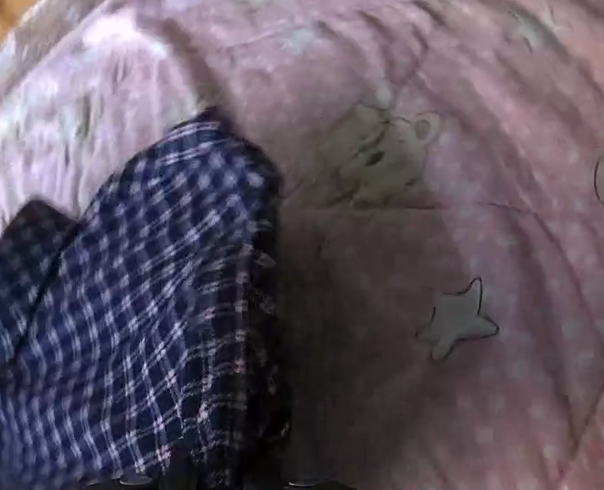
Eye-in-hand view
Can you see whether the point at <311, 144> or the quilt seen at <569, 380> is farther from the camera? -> point at <311, 144>
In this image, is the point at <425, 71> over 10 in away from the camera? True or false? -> False.
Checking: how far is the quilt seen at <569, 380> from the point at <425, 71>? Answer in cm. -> 13.0
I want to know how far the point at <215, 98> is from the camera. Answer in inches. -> 11.0
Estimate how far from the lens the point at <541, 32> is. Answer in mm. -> 191
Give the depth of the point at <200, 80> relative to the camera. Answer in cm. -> 29.6
